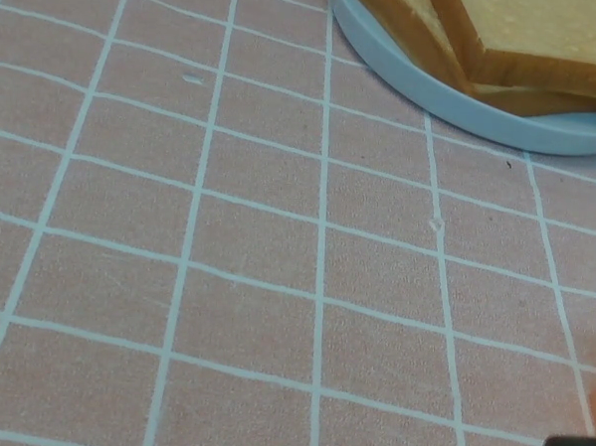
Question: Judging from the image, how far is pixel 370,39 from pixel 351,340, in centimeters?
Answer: 17.6 cm

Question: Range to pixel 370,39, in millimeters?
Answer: 422 mm

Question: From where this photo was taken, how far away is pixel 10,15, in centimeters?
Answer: 36.9 cm

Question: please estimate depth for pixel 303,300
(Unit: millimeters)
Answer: 304 mm

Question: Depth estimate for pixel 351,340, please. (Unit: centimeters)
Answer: 29.8 cm

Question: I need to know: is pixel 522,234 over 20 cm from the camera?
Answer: yes

